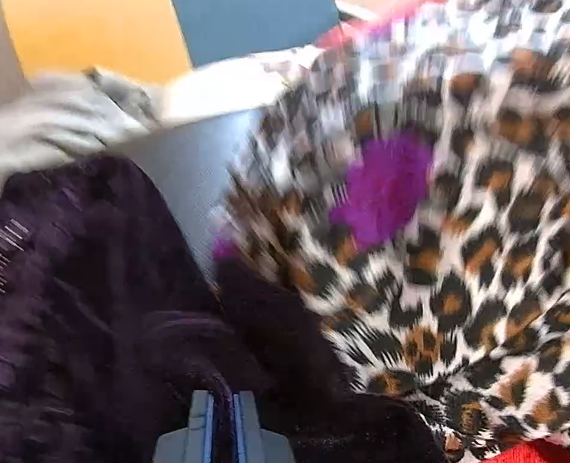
**Question:** What is the depth value of pixel (187, 158)?
A. 24.6 inches
B. 13.7 inches
**Answer:** B

**Question:** Say the depth of pixel (233, 125).
A. 15.1 inches
B. 9.0 inches
C. 5.4 inches
**Answer:** A

**Question:** Estimate the distance between the camera and pixel (213, 146).
A. 14.1 inches
B. 21.2 inches
**Answer:** A

**Question:** what is distance between pixel (187, 158) and pixel (213, 146)
A. 0.6 inches
B. 1.1 inches
**Answer:** B

**Question:** Determine the distance from pixel (168, 17) to pixel (233, 125).
A. 34.0 inches
B. 14.2 inches
C. 22.0 inches
**Answer:** C

